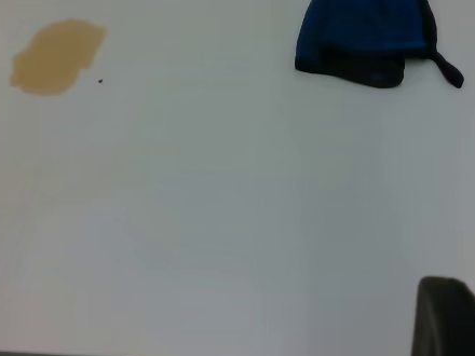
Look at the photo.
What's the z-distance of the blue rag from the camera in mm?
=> 613
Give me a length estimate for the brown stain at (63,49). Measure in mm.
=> 96
